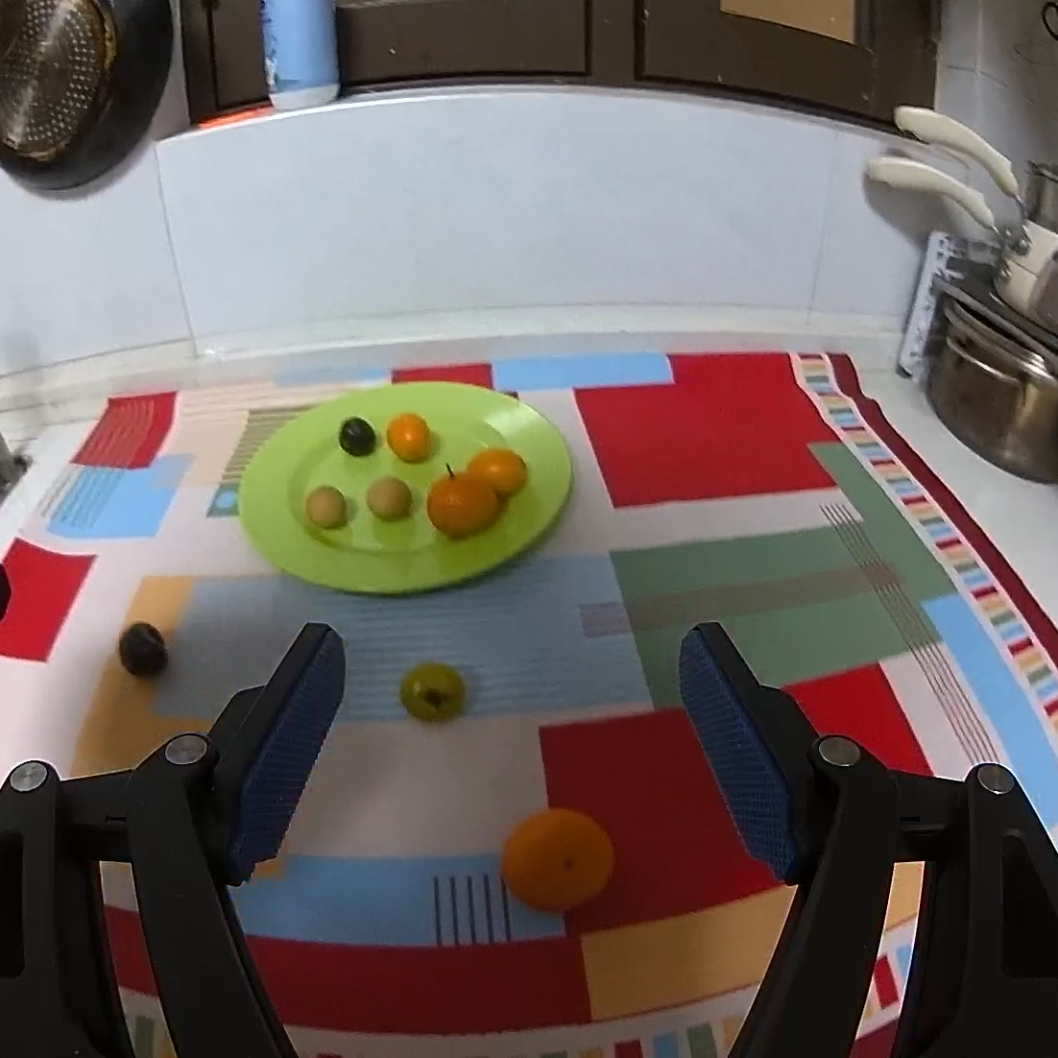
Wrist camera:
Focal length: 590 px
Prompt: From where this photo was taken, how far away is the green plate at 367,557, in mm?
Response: 328 millimetres.

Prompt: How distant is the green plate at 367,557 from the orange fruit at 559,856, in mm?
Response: 203 millimetres.

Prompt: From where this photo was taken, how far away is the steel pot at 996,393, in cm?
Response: 38.0 centimetres.

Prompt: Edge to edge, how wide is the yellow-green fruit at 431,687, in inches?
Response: 1.1 inches.

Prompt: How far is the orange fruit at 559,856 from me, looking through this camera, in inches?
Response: 6.8 inches.

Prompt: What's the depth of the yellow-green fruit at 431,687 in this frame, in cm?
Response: 24.1 centimetres.

